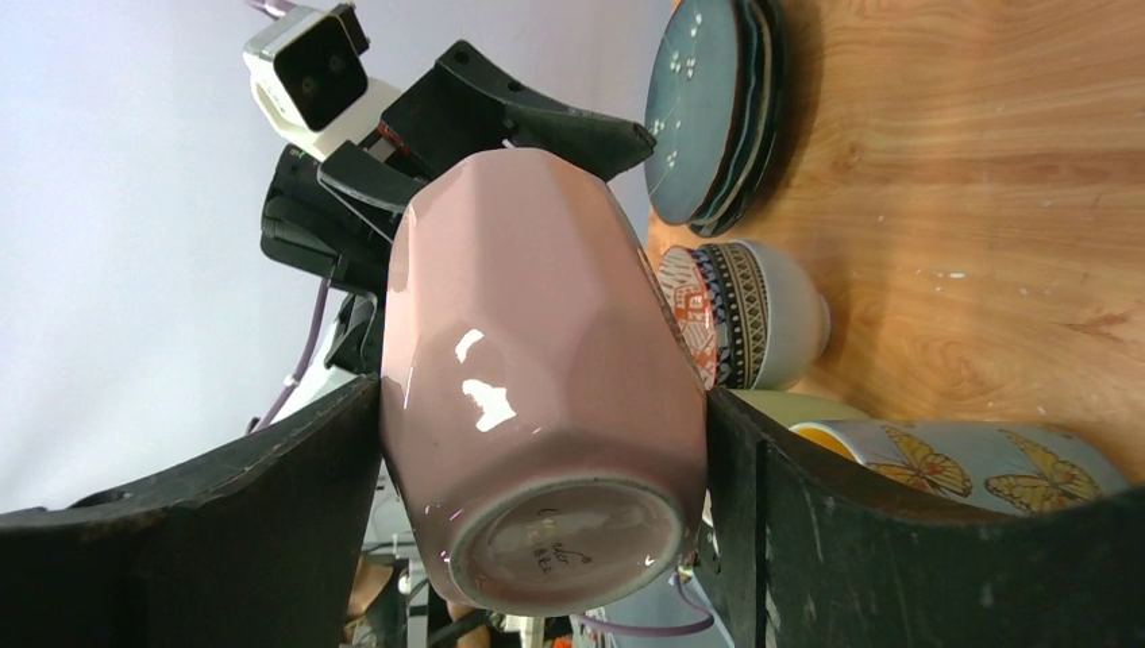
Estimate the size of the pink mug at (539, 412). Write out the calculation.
Actual span ≈ 12.0 cm
Edges: (451, 169), (609, 603)
Span in pixels = √((609 − 451)² + (603 − 169)²) = 462 px
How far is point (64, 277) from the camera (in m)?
0.738
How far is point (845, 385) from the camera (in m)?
0.386
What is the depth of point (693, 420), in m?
0.117
